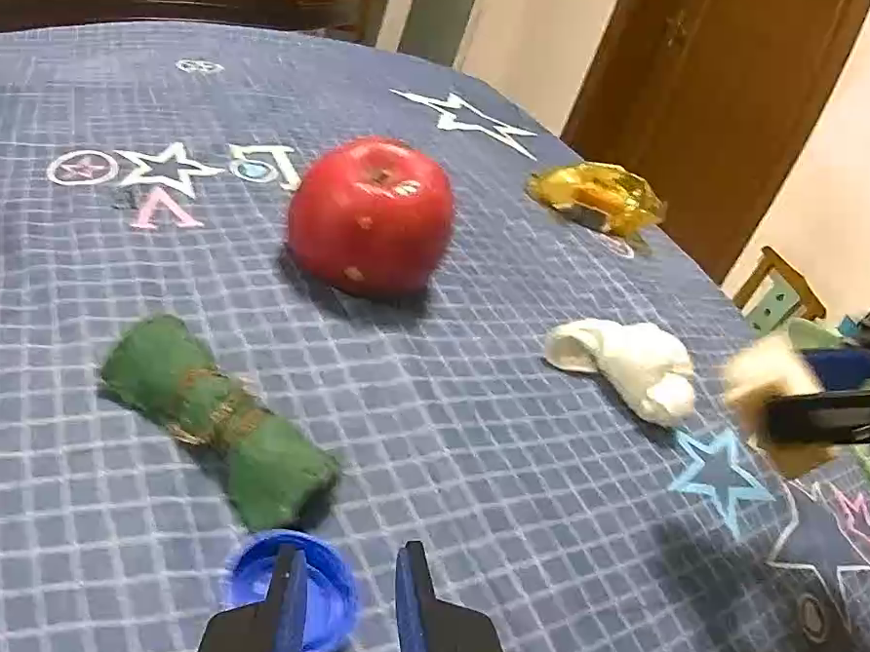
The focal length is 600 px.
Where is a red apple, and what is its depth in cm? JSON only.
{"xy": [372, 213], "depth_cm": 26.1}
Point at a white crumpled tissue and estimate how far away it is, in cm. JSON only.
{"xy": [628, 358], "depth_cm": 28.5}
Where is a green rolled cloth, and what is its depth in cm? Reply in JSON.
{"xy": [217, 418], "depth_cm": 20.1}
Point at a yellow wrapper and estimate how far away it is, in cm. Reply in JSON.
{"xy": [594, 194], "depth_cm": 42.6}
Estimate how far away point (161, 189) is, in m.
0.33
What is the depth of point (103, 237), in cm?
28.9
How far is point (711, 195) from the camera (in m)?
1.64
